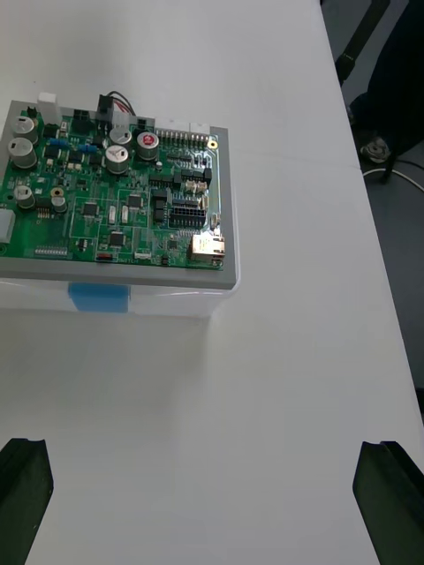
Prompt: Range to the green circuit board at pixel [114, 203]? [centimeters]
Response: roughly 27.3 centimeters

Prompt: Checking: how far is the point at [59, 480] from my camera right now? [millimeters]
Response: roughly 315 millimeters

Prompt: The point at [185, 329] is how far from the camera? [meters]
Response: roughly 0.392 meters

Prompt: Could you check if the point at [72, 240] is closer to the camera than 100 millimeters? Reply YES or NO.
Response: NO

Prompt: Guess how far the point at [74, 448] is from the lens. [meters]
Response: roughly 0.327 meters

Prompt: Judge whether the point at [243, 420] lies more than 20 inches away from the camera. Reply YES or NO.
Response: NO

